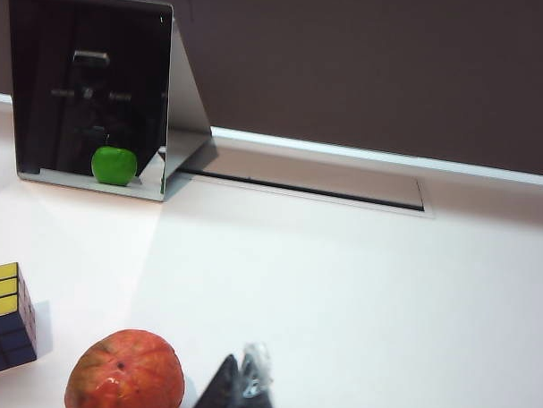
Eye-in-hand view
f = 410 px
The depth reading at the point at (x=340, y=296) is 0.42 m.
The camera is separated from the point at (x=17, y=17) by 0.48 m.
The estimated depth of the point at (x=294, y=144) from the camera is 0.69 m.
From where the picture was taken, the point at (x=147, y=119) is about 0.50 m away.
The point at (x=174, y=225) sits 0.49 m from the camera.
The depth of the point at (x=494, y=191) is 0.63 m.
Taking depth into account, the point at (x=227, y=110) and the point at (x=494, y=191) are 0.44 m apart.
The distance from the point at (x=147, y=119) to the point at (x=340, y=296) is 0.31 m.
